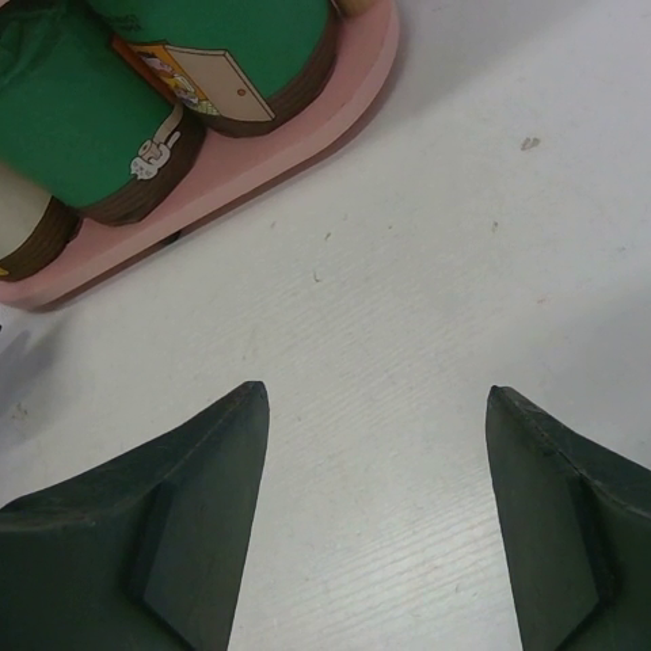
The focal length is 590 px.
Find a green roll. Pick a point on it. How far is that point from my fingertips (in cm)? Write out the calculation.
Where the fingertips would meet: at (374, 397), depth: about 14.9 cm
Green roll: at (33, 88), depth: about 31.2 cm
Forward = object depth - fingertip depth = 31.2 - 14.9 = 16.3 cm
Right of the fingertips: about -18.6 cm
Down from the fingertips: about -14.5 cm
Total distance = sqrt(forward^2 + right^2 + down^2) = sqrt(16.3^2 + (-18.6)^2 + (-14.5)^2) = 28.7 cm
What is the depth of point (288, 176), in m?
0.399
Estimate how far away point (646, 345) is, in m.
0.267
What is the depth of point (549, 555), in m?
0.091
